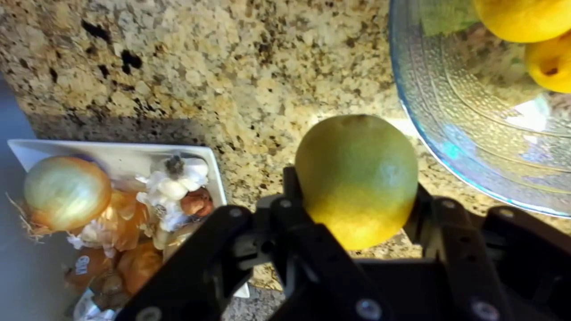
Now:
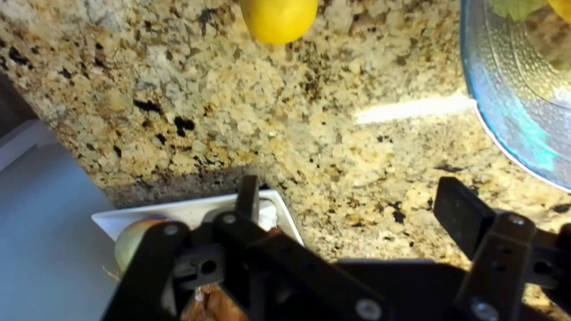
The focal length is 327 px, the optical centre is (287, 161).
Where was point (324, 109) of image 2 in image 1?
[273, 75]
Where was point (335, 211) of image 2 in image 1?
[267, 187]
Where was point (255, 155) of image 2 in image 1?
[198, 111]
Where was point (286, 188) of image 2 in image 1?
[223, 153]
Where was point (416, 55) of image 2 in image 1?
[365, 40]
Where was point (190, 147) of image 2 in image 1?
[133, 87]
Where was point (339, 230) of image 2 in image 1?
hidden
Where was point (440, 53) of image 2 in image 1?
[385, 43]
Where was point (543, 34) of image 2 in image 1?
[471, 46]
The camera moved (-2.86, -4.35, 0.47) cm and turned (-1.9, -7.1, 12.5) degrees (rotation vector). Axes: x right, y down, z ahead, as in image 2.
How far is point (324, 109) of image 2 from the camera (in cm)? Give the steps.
Match in image 1: (273, 75)
Lens distortion: small
Without the rotation = (273, 75) rotated by (1.9, 7.1, -12.5) degrees = (294, 64)
Parallax in y = 64 - 109 = -45 px
Pixels from centre = 64 - 161 = -97 px
Depth = (focal length × move down - pixels from centre × move ahead) / parallax = (327 × (-4.35) - (-97) × 0.47) / (-45) = (-1422.45 - (-45.59)) / (-45) = -1376.86 / (-45) = 30.6 cm
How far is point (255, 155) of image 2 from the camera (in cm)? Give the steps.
Match in image 1: (198, 111)
Lens distortion: small
Without the rotation = (198, 111) rotated by (1.9, 7.1, -12.5) degrees = (230, 117)
Parallax in y = 117 - 155 = -38 px
Pixels from centre = 117 - 161 = -44 px
Depth = (focal length × move down - pixels from centre × move ahead) / parallax = (327 × (-4.35) - (-44) × 0.47) / (-38) = (-1422.45 - (-20.68)) / (-38) = -1401.77 / (-38) = 36.9 cm
